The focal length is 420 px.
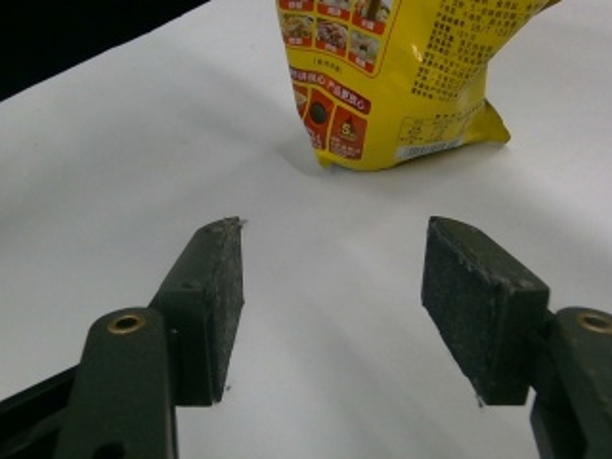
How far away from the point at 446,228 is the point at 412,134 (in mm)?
93

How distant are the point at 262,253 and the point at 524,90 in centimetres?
17.3

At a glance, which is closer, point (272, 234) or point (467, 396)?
point (467, 396)

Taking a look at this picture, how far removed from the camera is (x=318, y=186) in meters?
0.21

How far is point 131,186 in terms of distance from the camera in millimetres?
243

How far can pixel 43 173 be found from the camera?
26.8 cm

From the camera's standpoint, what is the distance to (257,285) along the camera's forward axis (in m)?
0.18

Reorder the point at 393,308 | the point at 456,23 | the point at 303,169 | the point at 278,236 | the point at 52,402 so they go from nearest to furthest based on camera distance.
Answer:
the point at 52,402
the point at 456,23
the point at 393,308
the point at 278,236
the point at 303,169

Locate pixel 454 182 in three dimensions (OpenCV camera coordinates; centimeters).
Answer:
(7.0, -2.2, 19.8)

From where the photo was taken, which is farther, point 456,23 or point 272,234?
point 272,234

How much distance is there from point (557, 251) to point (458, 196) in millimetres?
47

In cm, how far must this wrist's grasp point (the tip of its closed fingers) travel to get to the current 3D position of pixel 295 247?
8.0

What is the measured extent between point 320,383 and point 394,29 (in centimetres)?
13.0

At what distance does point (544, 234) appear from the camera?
172 mm

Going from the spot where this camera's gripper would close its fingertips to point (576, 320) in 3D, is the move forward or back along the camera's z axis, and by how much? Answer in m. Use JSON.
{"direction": "back", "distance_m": 0.045}

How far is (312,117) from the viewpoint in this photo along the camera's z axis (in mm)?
194

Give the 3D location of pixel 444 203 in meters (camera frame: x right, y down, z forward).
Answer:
(0.064, -0.012, 0.192)

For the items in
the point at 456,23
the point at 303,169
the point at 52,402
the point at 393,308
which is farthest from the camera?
the point at 303,169

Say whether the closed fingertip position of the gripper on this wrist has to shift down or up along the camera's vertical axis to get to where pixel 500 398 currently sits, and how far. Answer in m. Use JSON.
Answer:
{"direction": "down", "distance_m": 0.024}

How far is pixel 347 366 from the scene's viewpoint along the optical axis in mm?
152

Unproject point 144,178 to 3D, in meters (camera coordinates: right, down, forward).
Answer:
(-0.096, -0.030, 0.245)

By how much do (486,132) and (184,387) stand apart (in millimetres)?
183

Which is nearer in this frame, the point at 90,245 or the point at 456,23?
the point at 456,23

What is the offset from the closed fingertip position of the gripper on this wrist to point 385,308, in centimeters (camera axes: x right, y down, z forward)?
(2.4, 2.5, 5.1)

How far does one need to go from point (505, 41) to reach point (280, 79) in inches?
6.83

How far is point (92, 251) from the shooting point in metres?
0.21

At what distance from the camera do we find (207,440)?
0.14 meters
